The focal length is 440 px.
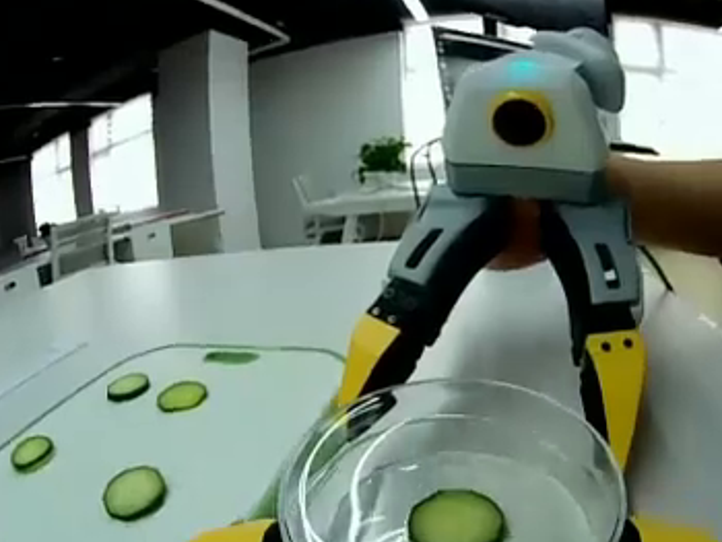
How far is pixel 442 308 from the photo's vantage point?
0.639 feet

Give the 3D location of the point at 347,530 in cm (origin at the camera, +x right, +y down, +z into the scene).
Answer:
(-0.8, 8.0, 12.0)

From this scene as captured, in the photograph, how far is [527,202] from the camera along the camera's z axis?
0.210m

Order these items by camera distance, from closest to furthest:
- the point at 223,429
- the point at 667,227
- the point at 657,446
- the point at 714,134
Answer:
the point at 657,446
the point at 223,429
the point at 667,227
the point at 714,134

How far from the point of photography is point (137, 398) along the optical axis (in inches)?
9.74

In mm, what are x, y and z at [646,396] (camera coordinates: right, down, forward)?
(147, 64, 184)

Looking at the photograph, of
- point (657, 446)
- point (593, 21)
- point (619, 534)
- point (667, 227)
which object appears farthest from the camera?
point (593, 21)

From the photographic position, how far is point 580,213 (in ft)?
0.606

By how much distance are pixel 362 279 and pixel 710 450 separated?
0.400 metres

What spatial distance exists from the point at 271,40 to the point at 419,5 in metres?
1.894

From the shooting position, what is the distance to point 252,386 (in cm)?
25.2

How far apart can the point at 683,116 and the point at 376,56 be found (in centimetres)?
350.4

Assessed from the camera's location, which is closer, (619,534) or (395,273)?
(619,534)

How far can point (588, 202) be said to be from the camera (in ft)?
0.605

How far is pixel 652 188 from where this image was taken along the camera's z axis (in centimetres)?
25.8

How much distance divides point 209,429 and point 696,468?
0.228m

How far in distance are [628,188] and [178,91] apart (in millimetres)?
4813

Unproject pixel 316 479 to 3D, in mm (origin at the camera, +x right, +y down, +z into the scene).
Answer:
(-17, 69, 134)

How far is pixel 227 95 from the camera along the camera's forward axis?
4255 millimetres

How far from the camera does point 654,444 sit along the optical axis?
14.7 cm

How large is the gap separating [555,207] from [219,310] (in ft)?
1.173

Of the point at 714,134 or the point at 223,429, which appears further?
the point at 714,134

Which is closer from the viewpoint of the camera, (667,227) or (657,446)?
(657,446)
